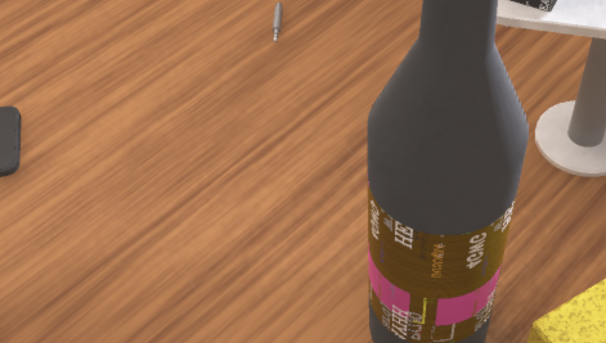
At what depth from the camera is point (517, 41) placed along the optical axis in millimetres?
704

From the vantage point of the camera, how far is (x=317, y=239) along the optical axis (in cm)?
58.8

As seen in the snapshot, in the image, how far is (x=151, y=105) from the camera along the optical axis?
2.235 ft

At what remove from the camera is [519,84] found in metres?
0.67

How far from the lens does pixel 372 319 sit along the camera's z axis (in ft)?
1.69

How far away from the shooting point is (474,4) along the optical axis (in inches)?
12.78
